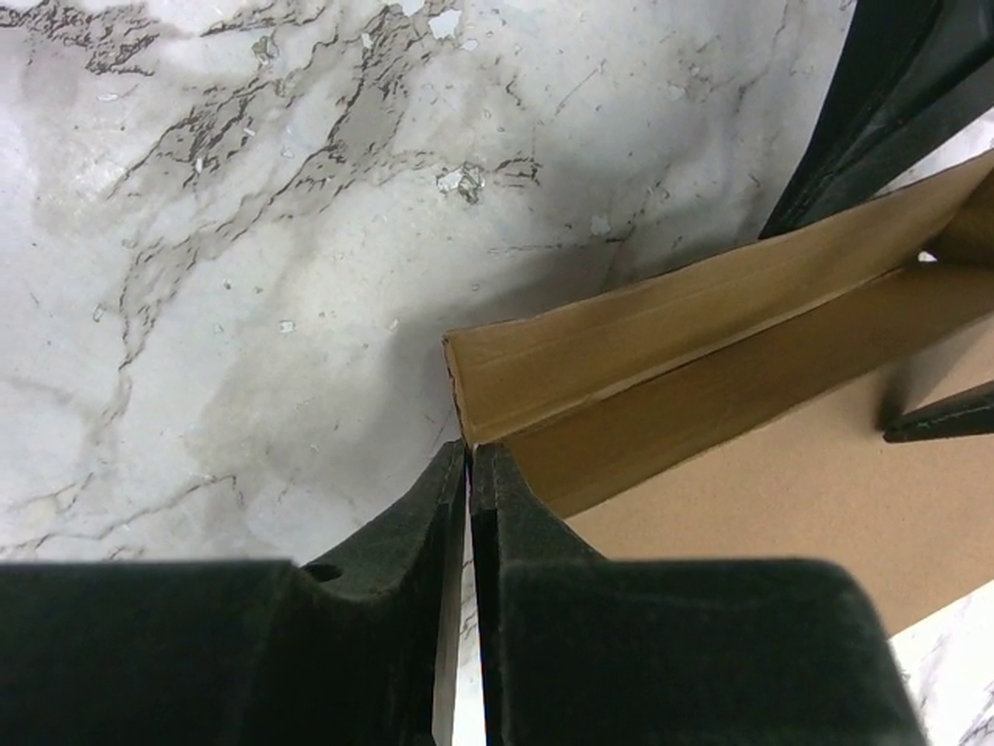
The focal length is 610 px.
is the box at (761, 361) more right than the gripper fingers
Yes or no?
Yes.
Report the distance the box lies ahead of the fingertips along the gripper's heading. [m]
0.033
